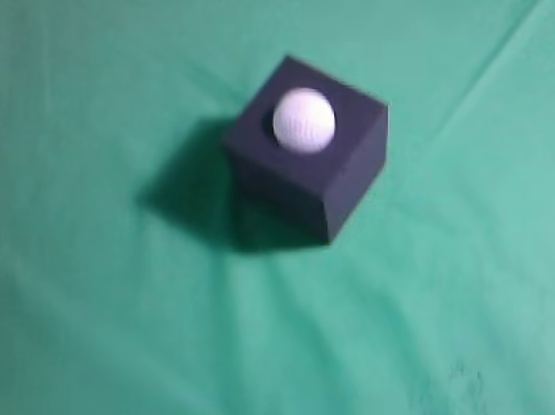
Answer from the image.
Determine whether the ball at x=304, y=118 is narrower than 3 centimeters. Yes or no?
no
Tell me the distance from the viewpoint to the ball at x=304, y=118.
Close to 41.7 centimeters.
